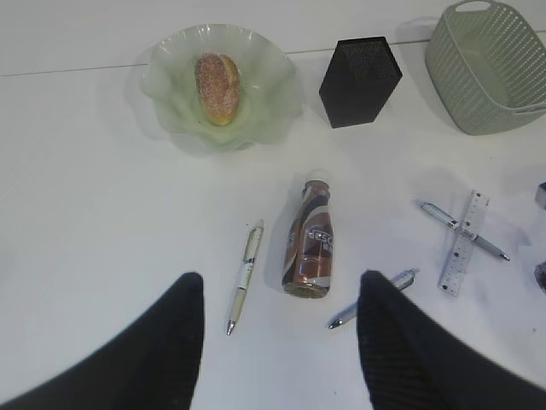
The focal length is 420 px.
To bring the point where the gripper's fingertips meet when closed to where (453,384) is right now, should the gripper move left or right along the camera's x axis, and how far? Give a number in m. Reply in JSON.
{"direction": "right", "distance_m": 0.026}

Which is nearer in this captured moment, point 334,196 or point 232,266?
point 232,266

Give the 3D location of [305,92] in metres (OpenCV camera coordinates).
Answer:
(0.051, -0.155, 0.664)

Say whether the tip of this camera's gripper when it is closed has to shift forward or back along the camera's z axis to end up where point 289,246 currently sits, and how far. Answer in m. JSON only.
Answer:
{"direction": "forward", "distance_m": 0.393}

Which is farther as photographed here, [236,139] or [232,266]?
[236,139]

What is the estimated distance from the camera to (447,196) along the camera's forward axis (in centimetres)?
61.9

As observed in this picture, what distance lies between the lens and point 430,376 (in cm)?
7.0

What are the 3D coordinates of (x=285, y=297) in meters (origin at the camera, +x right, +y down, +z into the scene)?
(0.015, 0.132, 0.520)

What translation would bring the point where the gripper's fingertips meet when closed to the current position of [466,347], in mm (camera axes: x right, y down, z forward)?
(35, -2, -39)

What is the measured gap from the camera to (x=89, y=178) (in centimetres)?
54.7

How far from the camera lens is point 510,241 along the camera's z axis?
1.978ft

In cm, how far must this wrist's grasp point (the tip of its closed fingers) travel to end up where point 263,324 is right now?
40.2

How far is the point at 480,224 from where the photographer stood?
1.962 feet

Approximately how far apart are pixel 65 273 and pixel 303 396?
30.8 cm

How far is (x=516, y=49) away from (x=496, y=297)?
0.401 meters

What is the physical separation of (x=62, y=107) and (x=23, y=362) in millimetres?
329

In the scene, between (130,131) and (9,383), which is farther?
(130,131)

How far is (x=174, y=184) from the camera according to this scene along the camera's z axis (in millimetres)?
562

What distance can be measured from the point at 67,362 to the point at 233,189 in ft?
0.905

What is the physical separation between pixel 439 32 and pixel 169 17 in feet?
1.417

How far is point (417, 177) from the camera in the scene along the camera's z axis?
2.058ft

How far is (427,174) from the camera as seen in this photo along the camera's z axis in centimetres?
63.1

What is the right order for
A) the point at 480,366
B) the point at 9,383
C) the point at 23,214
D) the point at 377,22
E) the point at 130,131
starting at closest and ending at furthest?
the point at 480,366 → the point at 9,383 → the point at 23,214 → the point at 130,131 → the point at 377,22

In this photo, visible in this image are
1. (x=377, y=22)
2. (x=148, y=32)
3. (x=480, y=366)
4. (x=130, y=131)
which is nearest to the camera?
(x=480, y=366)

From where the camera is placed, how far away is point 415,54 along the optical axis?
2.420 feet

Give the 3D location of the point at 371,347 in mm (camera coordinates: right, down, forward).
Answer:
(24, 39, 105)

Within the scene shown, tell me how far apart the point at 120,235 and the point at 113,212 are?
0.108 ft
